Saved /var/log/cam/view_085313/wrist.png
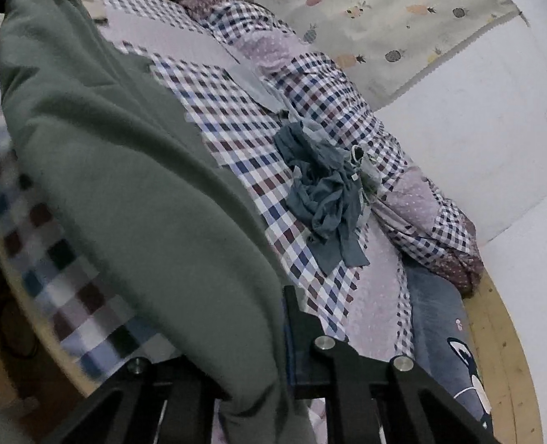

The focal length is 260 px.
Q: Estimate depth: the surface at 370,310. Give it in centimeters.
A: 56 centimeters
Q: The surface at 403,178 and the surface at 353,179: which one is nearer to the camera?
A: the surface at 353,179
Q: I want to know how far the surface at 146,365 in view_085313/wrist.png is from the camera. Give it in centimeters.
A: 6 centimeters
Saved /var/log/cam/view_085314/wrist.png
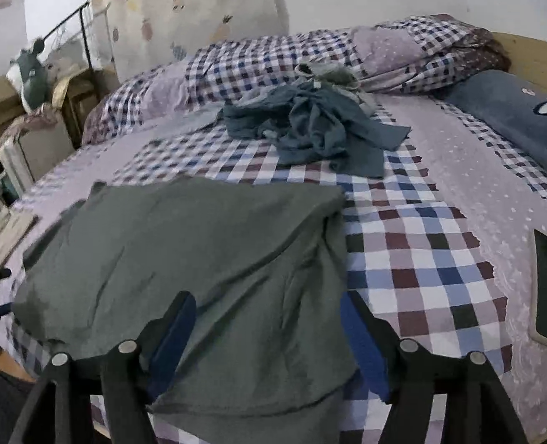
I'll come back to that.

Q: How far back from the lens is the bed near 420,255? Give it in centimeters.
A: 22 centimeters
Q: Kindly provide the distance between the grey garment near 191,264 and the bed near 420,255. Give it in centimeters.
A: 22 centimeters
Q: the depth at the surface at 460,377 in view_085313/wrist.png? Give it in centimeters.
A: 44 centimeters
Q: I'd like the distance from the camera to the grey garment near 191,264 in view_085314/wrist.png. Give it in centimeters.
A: 24 centimeters
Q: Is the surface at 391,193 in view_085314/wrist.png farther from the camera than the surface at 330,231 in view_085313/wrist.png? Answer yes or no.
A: no
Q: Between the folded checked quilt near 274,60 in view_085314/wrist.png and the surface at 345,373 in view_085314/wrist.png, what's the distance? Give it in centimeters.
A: 92 centimeters
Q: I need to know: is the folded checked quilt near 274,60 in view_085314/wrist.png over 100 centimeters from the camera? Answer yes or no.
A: no
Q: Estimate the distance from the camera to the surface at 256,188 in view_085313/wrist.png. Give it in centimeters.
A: 44 centimeters
